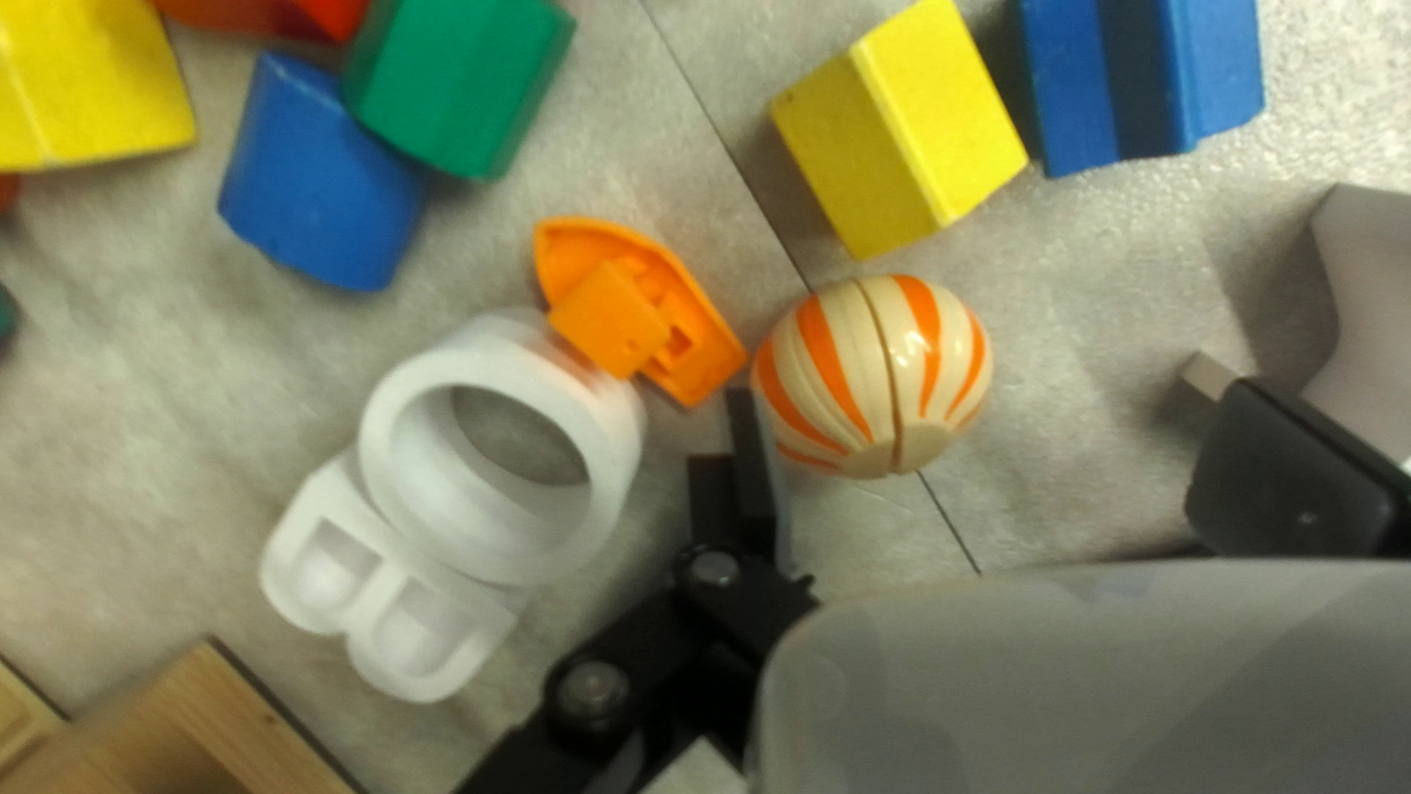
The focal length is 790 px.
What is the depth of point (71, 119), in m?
0.181
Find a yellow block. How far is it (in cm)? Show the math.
Pixel: (894, 122)
Endpoints: (854, 45), (954, 221)
Size in pixels = √((954 - 854)² + (221 - 45)²) = 202 px
True size ≈ 3.9 cm
Depth = focal length × true size / size in pixels = 790 × 3.9 / 202 = 15.3 cm
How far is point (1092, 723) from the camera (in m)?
0.067
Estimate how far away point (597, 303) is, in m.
0.179
